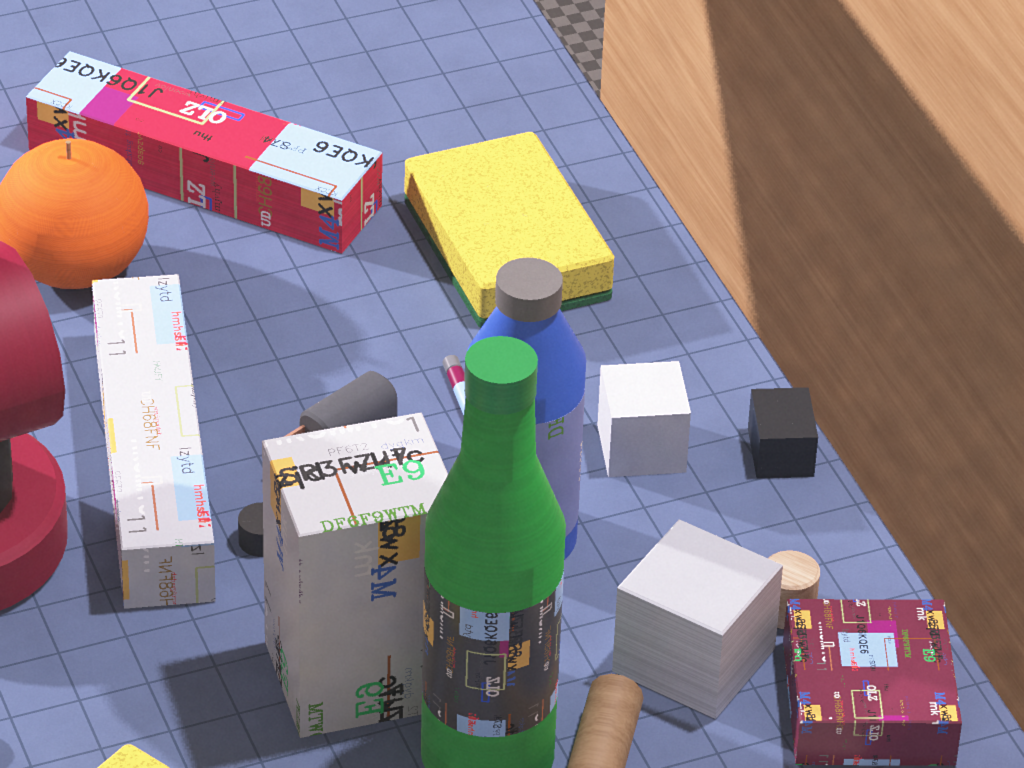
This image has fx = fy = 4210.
1. Distance of the box near (153, 443) from the lens in m?
1.97 meters
2. Of the cube near (696, 618) and the surface at (746, 103), which lies nearer to the camera?
The cube near (696, 618)
3. please estimate depth for the surface at (507, 61)
Report lengths in m.
2.27 meters
